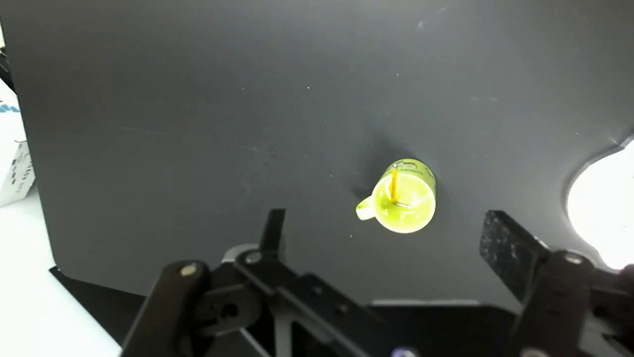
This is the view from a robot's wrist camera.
Query: Checking: how far is point column 359, row 45 from point column 163, row 39? [cm] Return JSON.
Result: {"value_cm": 36}
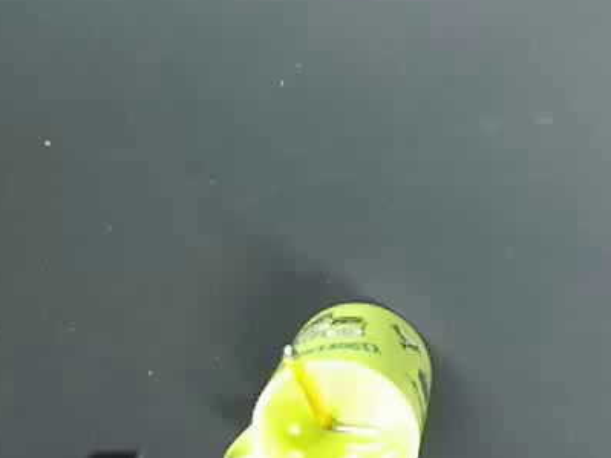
Query: Checking: how far is point column 173, row 210 from point column 408, row 146? [cm] Return JSON.
Result: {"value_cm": 14}
